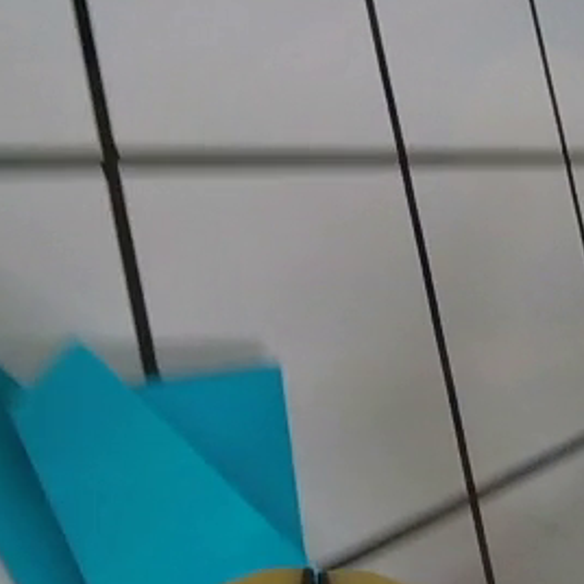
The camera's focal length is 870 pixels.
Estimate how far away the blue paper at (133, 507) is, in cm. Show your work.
Physical span ≈ 2.7 cm
Edge pixels: (81, 562), (190, 449)
Apparent span = sqrt((190 - 81)^2 + (562 - 449)^2) = 157 px
Distance = focal length * physical span / apparent span = 870 * 2.7 / 157 = 15.0 cm
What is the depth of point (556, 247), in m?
0.307
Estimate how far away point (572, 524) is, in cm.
28.3
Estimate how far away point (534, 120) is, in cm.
31.1
